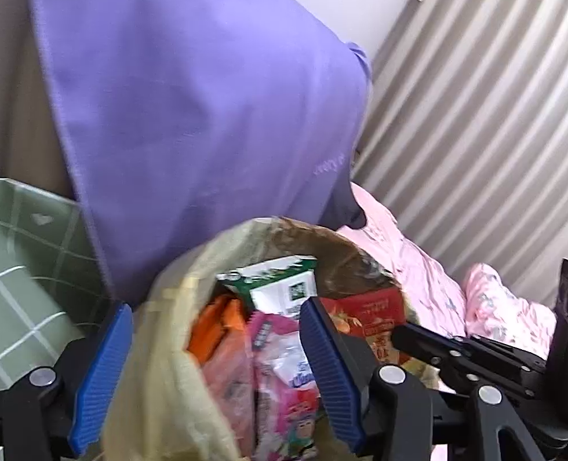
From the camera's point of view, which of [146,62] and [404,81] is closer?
[146,62]

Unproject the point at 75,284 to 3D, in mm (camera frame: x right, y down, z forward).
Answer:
(-188, 51, 283)

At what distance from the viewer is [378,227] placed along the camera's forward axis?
1.336 meters

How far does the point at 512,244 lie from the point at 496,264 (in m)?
0.166

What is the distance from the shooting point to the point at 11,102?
20.1 centimetres

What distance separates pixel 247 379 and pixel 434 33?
1986 mm

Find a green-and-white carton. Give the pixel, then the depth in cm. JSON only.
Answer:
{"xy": [276, 286], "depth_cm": 28.2}

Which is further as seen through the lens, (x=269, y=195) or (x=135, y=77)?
(x=269, y=195)

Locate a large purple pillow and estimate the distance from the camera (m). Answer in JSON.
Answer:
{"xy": [195, 95], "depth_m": 0.239}

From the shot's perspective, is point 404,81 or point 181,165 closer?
point 181,165

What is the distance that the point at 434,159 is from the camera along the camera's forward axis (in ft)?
6.085

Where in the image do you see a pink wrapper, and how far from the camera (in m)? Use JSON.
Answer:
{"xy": [281, 373], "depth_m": 0.216}

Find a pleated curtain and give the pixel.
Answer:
[508,84]

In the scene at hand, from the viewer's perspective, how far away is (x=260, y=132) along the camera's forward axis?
0.316 m

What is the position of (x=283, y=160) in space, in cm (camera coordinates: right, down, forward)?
(0.1, -7.6, 38.3)

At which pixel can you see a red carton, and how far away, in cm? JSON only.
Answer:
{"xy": [363, 315], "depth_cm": 29.2}

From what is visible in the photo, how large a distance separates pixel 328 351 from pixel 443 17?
204.2 centimetres

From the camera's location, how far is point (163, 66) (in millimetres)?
219

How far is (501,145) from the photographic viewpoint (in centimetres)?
167.7

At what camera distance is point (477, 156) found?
5.749ft

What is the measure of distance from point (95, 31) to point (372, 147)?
1929 mm

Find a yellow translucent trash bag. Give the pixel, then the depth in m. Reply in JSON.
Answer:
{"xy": [160, 431], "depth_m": 0.156}

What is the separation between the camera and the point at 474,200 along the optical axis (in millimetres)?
1851
